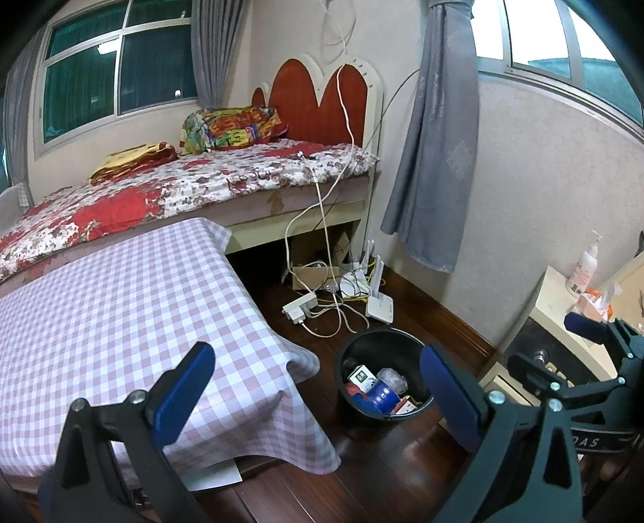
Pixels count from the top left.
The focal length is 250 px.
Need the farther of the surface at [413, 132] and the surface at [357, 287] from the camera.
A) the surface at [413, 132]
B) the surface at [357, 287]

B

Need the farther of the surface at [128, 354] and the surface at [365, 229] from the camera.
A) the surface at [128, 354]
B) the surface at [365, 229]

B

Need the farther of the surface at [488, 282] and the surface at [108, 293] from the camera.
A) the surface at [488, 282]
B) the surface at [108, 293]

A

